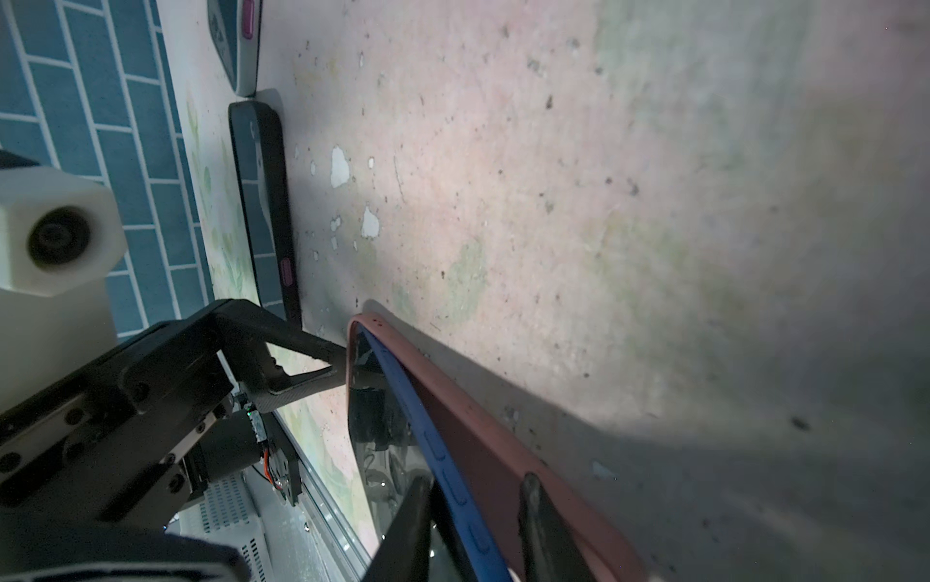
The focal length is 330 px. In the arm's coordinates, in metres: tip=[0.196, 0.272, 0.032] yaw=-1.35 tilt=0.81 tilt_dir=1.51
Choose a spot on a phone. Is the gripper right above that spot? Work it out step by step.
Phone: at (253, 118)
Where the gripper would land: (469, 492)
Offset right in the image ≈ -0.196 m
Offset up in the image ≈ 0.124 m
Image right, in the arm's axes = (cos(yaw), sin(yaw)) = (cos(-1.35), sin(-1.35)) = (0.219, -0.976)
Image up, in the arm's axes = (-sin(yaw), cos(yaw)) = (0.976, 0.219)
Move = offset right × image right + offset up × image up = -0.196 × (0.219, -0.976) + 0.124 × (0.976, 0.219) = (0.078, 0.218) m
Target = tip + move = (0.196, 0.272) + (0.078, 0.218) = (0.274, 0.490) m
Distance to move = √(0.078² + 0.218²) = 0.232 m
Lined up (within 0.02 m)? 0.232 ≥ 0.02, so no
